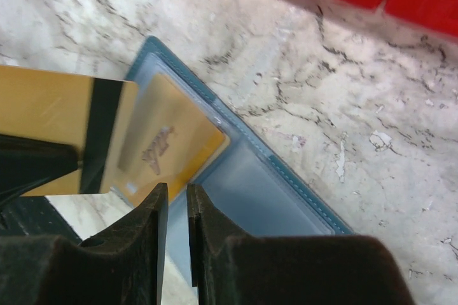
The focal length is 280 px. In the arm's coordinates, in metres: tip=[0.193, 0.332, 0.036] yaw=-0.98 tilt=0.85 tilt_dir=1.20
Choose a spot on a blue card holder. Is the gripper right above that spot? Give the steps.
Blue card holder: at (255, 189)
Spot straight below the gripper: (193, 180)
Offset right in the picture: about 0.036 m
Offset up in the picture: about 0.000 m
Picture right, in the arm's axes = (cos(yaw), sin(yaw)) = (cos(-0.98), sin(-0.98)) = (0.557, -0.830)
Picture up, in the arm's axes = (-sin(yaw), cos(yaw)) = (0.830, 0.557)
Move = offset right * picture right + offset up * picture up = 0.036 * (0.557, -0.830) + 0.000 * (0.830, 0.557) = (0.020, -0.030) m
Goal = tip + move = (0.193, 0.332) + (0.020, -0.030) = (0.213, 0.302) m
Length of the move = sqrt(0.020^2 + (-0.030)^2) = 0.036 m
Lined up (within 0.02 m)? 0.036 >= 0.02, so no
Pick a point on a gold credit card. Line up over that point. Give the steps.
Gold credit card: at (66, 108)
Spot straight below the gripper: (193, 180)
Offset right in the picture: about -0.022 m
Offset up in the picture: about 0.044 m
Picture right, in the arm's axes = (cos(yaw), sin(yaw)) = (cos(-0.98), sin(-0.98)) = (0.557, -0.830)
Picture up, in the arm's axes = (-sin(yaw), cos(yaw)) = (0.830, 0.557)
Move = offset right * picture right + offset up * picture up = -0.022 * (0.557, -0.830) + 0.044 * (0.830, 0.557) = (0.024, 0.043) m
Goal = tip + move = (0.193, 0.332) + (0.024, 0.043) = (0.217, 0.375) m
Length of the move = sqrt(0.024^2 + 0.043^2) = 0.049 m
Lined up before moving (within 0.02 m)? 0.049 >= 0.02, so no
